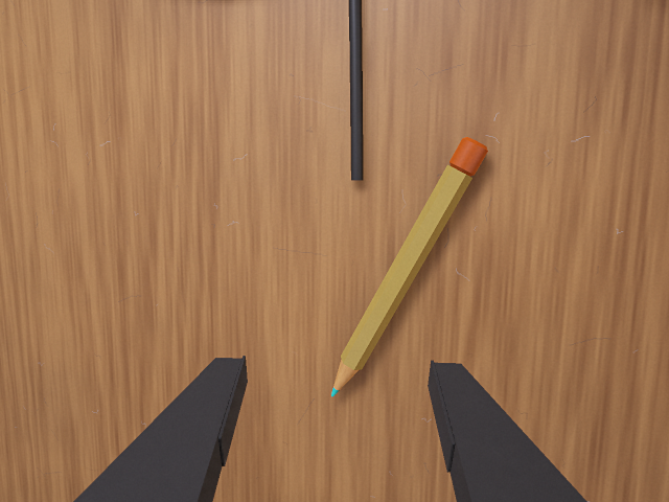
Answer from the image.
Prompt: depth of pixel x=571, y=398
I need it in cm. Round it. Return JSON.
Response: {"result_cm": 16}

Prompt: What distance is the pencil located at x=411, y=257 from the camera at, in cm? Round it. Return JSON.
Response: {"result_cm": 16}

Prompt: Let me know the depth of pixel x=338, y=456. I need it in cm. Round it. Return JSON.
Response: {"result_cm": 18}

Prompt: what depth is pixel x=287, y=304 at
I need it in cm. Round it. Return JSON.
Response: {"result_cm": 18}

Prompt: the depth at pixel x=207, y=363, in cm? Round it. Return JSON.
Response: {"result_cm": 19}

Prompt: Pixel x=90, y=192 — depth, in cm? Round it. Return JSON.
Response: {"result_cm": 20}

